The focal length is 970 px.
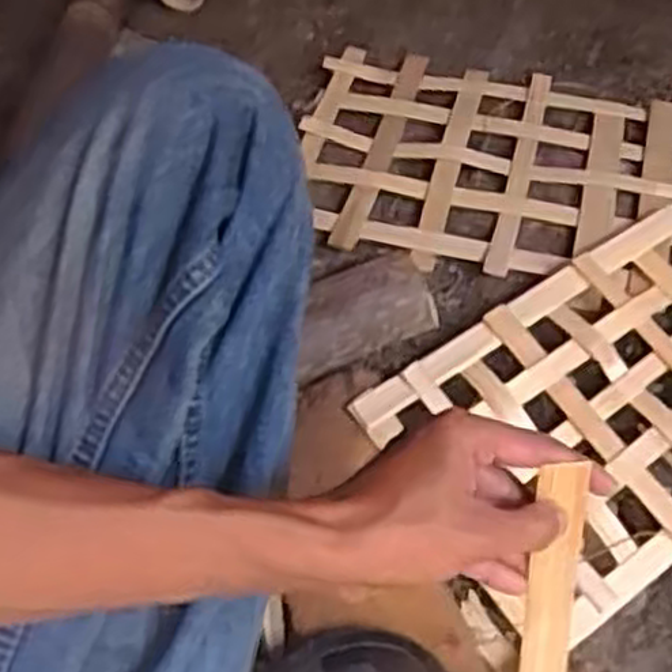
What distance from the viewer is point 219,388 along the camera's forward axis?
1.552 ft

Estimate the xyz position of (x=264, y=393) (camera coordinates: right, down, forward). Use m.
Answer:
(-0.037, 0.029, 0.513)

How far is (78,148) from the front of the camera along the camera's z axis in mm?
431

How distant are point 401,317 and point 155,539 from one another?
0.424 metres

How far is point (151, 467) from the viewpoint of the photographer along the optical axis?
17.49 inches

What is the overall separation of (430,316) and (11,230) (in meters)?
0.435

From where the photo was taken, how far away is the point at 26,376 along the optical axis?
43.1 cm

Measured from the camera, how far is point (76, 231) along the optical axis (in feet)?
1.411

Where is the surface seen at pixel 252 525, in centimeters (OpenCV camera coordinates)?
(-3.4, 7.9, 41.7)

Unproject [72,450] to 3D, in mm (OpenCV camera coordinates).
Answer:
(-115, 49, 439)

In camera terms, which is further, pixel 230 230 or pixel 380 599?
pixel 380 599

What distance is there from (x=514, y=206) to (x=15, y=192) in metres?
0.538

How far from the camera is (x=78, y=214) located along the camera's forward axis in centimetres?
43.0

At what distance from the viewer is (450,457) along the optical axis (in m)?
0.450

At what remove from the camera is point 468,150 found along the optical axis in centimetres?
92.4

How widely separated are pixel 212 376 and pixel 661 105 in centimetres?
66.7

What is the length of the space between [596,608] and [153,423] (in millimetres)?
381

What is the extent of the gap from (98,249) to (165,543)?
0.129 m

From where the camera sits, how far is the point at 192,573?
41.6cm
